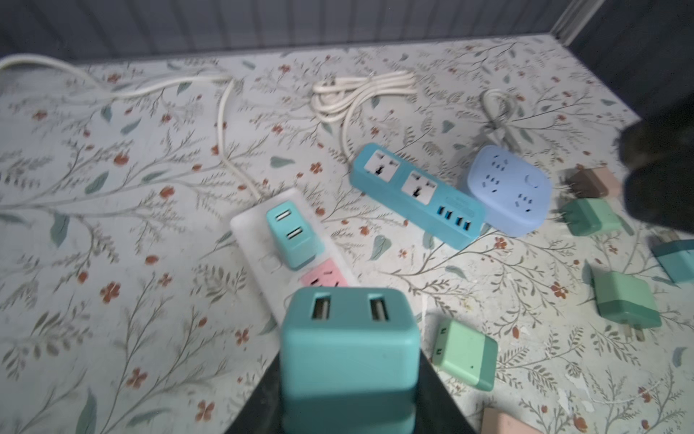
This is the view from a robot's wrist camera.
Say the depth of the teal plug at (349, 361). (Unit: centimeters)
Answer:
7 cm
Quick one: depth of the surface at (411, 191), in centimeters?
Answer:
28 cm
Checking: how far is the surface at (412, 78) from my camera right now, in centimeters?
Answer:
38 cm
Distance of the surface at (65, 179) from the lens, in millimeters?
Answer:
270 mm
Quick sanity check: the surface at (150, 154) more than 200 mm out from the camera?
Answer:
yep
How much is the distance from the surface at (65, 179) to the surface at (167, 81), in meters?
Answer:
0.17 m
